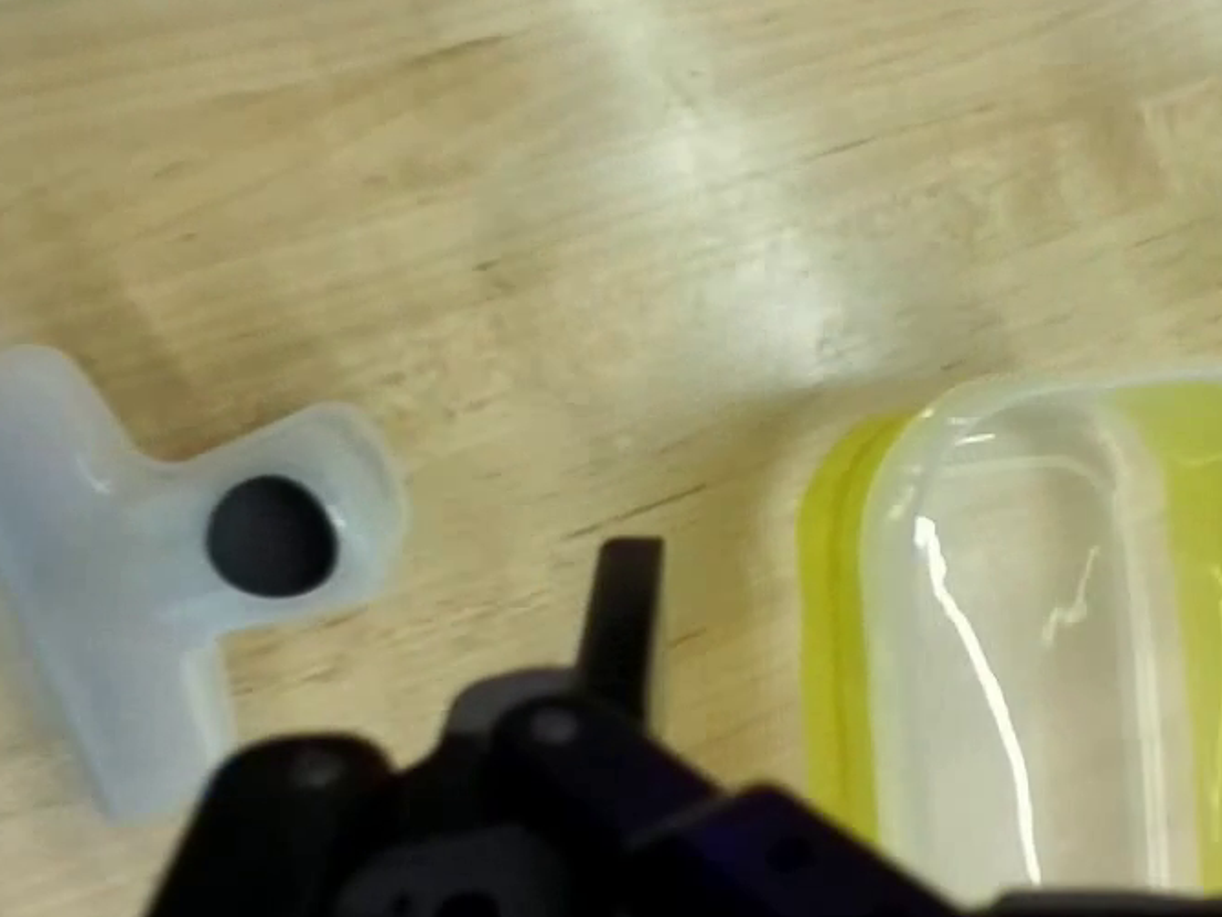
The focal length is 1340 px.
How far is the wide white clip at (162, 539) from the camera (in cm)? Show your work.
Actual size ≈ 7.0 cm
Edge pixels: (3, 612), (379, 442)
Size in the image = sqrt((379 - 3)^2 + (612 - 442)^2) = 413 px
Depth = focal length * actual size / size in the image = 1340 * 7.0 / 413 = 22.7 cm
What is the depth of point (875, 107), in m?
0.313
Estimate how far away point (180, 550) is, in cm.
22.6
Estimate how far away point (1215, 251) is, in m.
0.351
